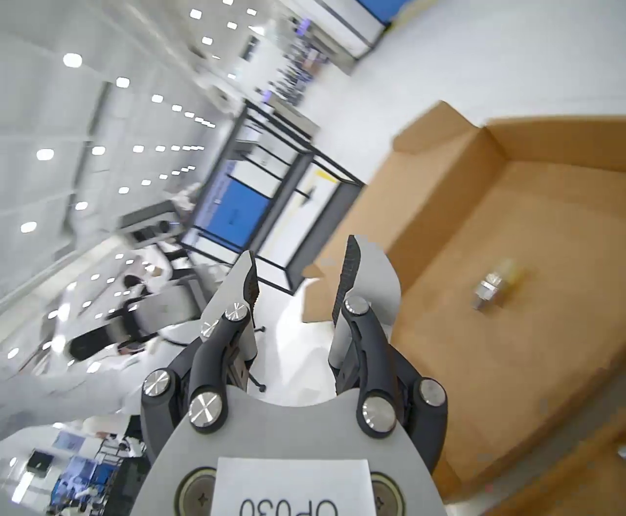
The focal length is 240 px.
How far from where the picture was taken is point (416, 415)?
0.064 m

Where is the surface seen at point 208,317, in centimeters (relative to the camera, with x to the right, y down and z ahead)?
(-3.6, 2.4, 9.0)

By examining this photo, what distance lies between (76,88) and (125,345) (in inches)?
192.23

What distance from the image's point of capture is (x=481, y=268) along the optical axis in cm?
25.4

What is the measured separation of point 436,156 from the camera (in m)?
0.316

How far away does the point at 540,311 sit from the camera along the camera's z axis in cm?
19.3

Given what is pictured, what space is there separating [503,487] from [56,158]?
525.8cm

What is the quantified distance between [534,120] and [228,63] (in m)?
5.653

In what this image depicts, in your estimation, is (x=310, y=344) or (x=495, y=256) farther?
(x=310, y=344)

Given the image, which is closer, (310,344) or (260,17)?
(310,344)

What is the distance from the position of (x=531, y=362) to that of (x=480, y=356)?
0.042 meters

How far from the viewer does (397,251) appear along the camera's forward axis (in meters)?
0.302

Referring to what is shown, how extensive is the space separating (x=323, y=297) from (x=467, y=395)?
0.782 feet

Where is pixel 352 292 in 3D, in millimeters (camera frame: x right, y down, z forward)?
(20, 16, 96)

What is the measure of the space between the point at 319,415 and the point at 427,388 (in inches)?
1.34

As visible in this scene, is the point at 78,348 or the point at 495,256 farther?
the point at 495,256

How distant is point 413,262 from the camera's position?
311 millimetres

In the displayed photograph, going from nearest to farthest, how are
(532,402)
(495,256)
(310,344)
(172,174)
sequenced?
(532,402)
(495,256)
(310,344)
(172,174)

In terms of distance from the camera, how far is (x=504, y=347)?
0.206 metres

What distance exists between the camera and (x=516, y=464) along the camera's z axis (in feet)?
0.510

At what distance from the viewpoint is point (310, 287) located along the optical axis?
1.561 ft

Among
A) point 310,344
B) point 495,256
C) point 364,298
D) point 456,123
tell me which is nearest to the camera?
point 364,298

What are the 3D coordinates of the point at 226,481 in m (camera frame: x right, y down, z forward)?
(-0.016, 0.048, 0.049)
